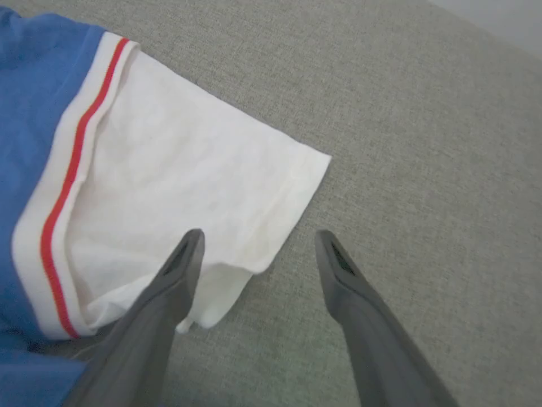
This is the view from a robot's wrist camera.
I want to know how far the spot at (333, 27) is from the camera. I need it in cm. 20.3
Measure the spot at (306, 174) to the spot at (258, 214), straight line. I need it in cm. 3.6
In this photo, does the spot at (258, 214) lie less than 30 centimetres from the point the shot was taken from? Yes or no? Yes
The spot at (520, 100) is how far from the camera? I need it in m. 0.216
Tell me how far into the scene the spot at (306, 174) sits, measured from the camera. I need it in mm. 155
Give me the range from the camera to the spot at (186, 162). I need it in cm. 14.5
